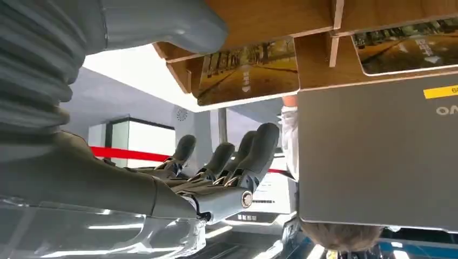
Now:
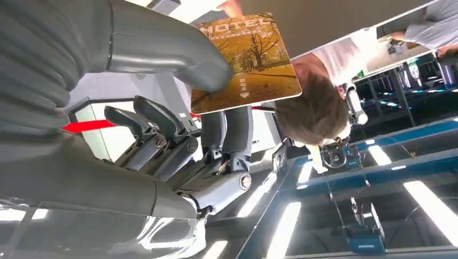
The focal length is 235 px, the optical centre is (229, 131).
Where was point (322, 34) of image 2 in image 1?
[386, 211]
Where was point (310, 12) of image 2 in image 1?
[376, 178]
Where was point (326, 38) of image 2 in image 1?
[390, 218]
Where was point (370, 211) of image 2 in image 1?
out of view
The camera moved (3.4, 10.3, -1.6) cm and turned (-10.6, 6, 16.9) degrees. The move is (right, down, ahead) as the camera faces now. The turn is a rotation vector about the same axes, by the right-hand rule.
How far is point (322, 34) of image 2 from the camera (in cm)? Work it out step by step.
In image 1: (386, 211)
Lens distortion: small
Without the rotation = (386, 211) rotated by (10.6, -6, -16.9) degrees = (358, 121)
Parallax in y = 121 - 34 = 87 px
Pixels from centre = 121 - 131 = -10 px
Depth = (focal length · move down - pixels from centre · move ahead) / parallax = (235 · 10.3 - (-10) · (-1.6)) / 87 = (2420.5 - 16) / 87 = 2404.5 / 87 = 27.6 cm
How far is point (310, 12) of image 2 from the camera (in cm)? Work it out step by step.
In image 1: (376, 178)
Lens distortion: small
Without the rotation = (376, 178) rotated by (10.6, -6, -16.9) degrees = (344, 95)
Parallax in y = 95 - 12 = 83 px
Pixels from centre = 95 - 131 = -36 px
Depth = (focal length · move down - pixels from centre · move ahead) / parallax = (235 · 10.3 - (-36) · (-1.6)) / 83 = (2420.5 - 57.6) / 83 = 2362.9 / 83 = 28.5 cm
